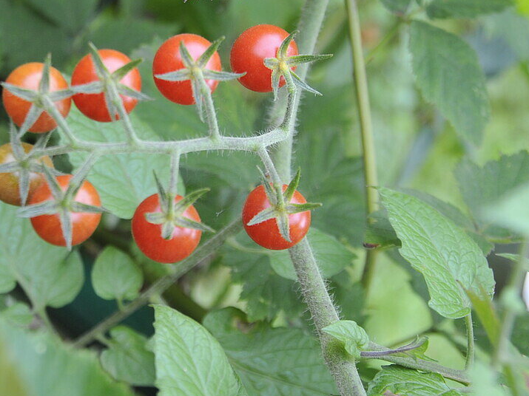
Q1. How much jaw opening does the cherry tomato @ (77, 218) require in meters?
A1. 0.019 m

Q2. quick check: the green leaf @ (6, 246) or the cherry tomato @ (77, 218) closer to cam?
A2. the cherry tomato

